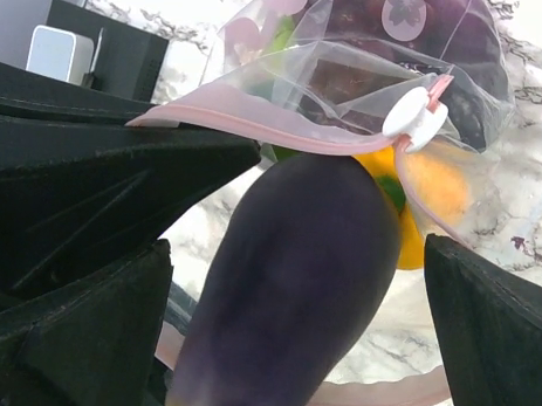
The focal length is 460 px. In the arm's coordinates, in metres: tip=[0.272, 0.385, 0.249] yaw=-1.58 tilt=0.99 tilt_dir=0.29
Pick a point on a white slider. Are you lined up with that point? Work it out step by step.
White slider: pixel (411, 119)
Going straight down, the gripper lands at: (434, 225)
Error right in the image ≈ 0.031 m (measured parallel to the ground, though from here the point appears left of the landing spot)
Error up in the image ≈ 0.044 m
Image right, in the arm's axes = (cos(yaw), sin(yaw)) = (cos(-1.58), sin(-1.58)) = (-0.009, -1.000)
Image up, in the arm's axes = (-sin(yaw), cos(yaw)) = (1.000, -0.009)
Move = error right × image right + error up × image up = 0.031 × (-0.009, -1.000) + 0.044 × (1.000, -0.009) = (0.044, -0.031) m
Target = tip + move = (0.272, 0.385) + (0.044, -0.031) = (0.316, 0.354) m
Length of the move = √(0.044² + (-0.031)²) = 0.054 m
Lined up (within 0.02 m)? 0.054 ≥ 0.02, so no
